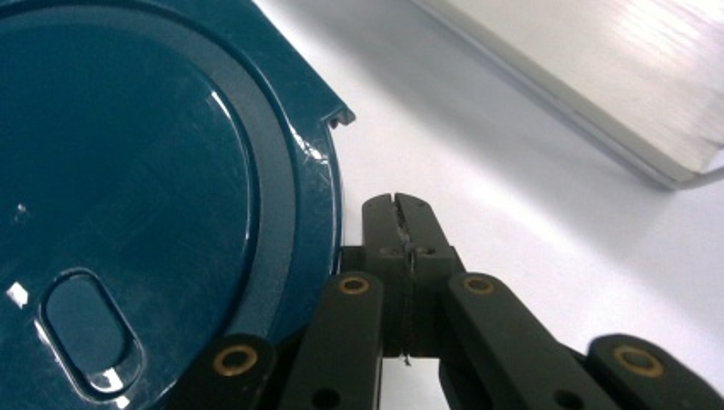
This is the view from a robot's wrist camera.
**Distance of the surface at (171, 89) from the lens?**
Its depth is about 9.9 cm.

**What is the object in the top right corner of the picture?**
It is a pale, flat-topped object with a straight edge, possibly a thick book or a box.

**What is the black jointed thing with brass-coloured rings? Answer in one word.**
Gripper

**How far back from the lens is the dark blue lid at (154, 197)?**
Close to 9.4 cm.

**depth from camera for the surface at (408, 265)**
Somewhere near 8.1 cm.

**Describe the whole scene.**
A black robot gripper with its jaws closed reaches in from the bottom over a white surface. A glossy dark blue plastic piece with a large round recess fills the left side. Part of a pale, straight-edged object shows at the upper right.

